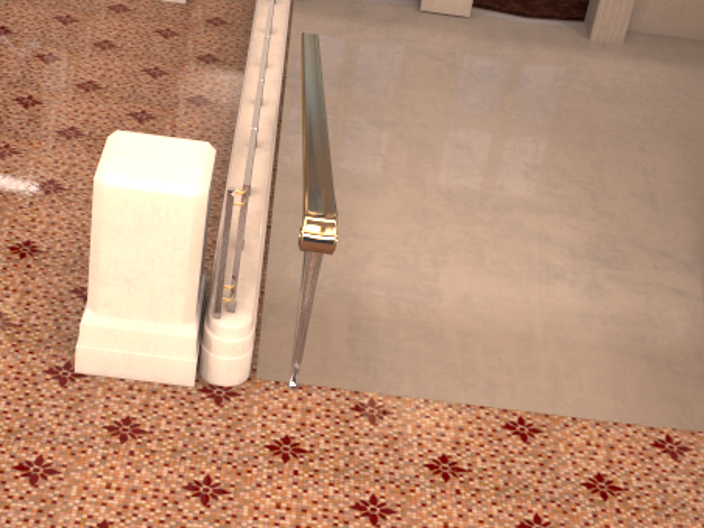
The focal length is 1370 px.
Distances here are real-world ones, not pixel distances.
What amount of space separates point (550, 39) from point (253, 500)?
1296cm

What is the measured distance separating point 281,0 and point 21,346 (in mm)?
3289

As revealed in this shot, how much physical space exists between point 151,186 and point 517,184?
9.04 metres

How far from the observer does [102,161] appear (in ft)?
15.6

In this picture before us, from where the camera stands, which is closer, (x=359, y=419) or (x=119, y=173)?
(x=119, y=173)

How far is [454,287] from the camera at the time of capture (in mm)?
11592

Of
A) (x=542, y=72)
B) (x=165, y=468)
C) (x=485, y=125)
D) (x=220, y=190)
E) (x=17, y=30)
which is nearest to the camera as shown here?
(x=165, y=468)

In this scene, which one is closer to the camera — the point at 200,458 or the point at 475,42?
the point at 200,458

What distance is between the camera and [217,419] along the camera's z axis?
4.90 metres

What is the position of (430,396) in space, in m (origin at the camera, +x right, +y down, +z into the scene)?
(0.58, 0.99, 10.24)

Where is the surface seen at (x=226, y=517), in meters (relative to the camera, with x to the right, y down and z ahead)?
(-0.41, 0.83, 4.47)

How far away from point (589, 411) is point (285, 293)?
260cm

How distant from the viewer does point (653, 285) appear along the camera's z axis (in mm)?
12105

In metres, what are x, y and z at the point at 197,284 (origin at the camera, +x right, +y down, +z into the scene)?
(-0.55, 0.07, 4.87)

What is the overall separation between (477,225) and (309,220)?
317 inches

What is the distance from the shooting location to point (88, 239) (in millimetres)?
5790

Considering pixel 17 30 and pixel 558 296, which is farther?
pixel 558 296

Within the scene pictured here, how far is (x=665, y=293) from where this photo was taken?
12019 mm

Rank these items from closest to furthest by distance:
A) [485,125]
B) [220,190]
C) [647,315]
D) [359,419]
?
[359,419]
[220,190]
[647,315]
[485,125]

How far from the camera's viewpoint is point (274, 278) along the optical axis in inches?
445

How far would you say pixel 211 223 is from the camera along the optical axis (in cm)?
605

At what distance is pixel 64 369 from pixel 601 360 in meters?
6.72

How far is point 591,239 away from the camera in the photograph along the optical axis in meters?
12.7
